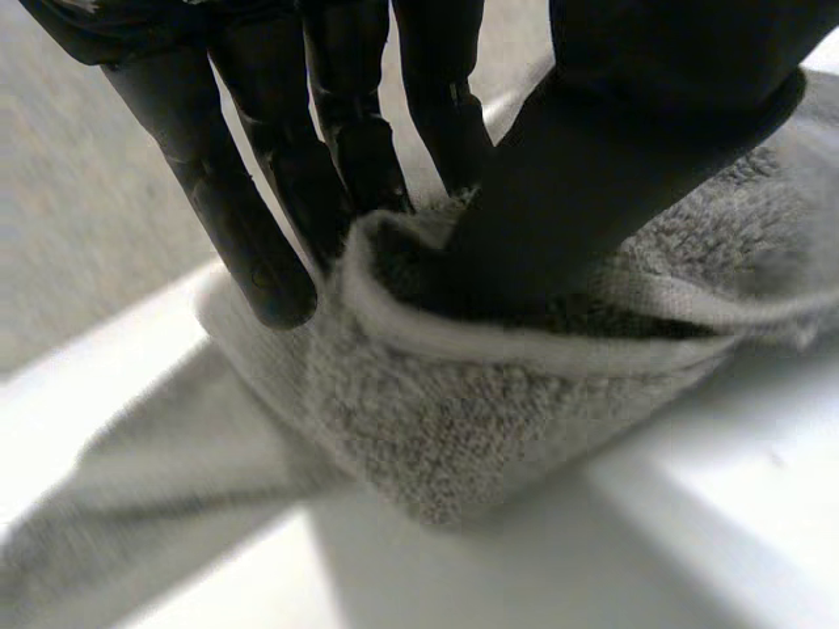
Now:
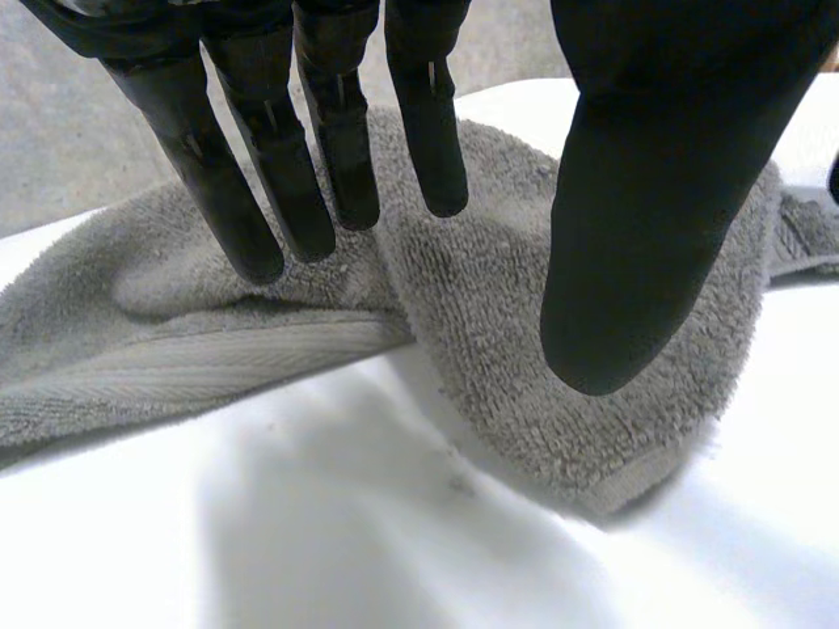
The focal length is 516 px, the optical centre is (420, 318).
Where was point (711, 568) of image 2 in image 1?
out of view
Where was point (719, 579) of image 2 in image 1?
out of view
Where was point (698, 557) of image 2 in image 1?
out of view
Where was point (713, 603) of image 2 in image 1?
out of view
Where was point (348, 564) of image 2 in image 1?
out of view
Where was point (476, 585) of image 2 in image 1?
out of view
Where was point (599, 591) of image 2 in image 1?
out of view
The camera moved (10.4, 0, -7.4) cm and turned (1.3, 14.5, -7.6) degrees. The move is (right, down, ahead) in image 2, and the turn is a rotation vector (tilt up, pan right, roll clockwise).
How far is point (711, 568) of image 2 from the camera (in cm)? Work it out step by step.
In image 1: out of view, so can't triangulate
Depth by eye ≈ 21.0 cm
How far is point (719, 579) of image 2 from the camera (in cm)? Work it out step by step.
In image 1: out of view, so can't triangulate
Depth by eye ≈ 20.6 cm
